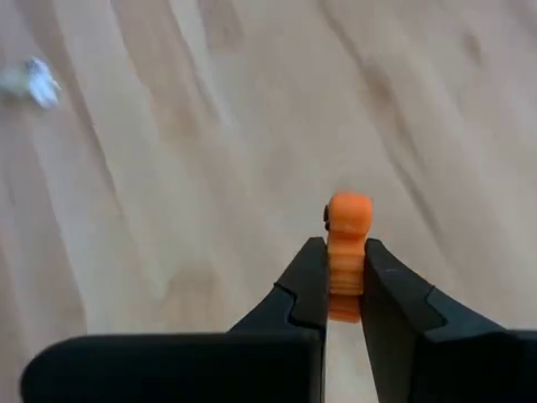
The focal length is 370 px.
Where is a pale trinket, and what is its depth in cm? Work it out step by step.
Position in the image: (29, 78)
Endpoints: (22, 99), (35, 58)
Size in the image = sqrt((35 - 22)^2 + (99 - 58)^2) = 43 px
Real size: about 3.3 cm
Depth = focal length * real size / size in the image = 370 * 3.3 / 43 = 28.4 cm
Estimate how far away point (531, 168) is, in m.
0.22
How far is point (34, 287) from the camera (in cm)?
24.1
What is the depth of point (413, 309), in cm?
6.6
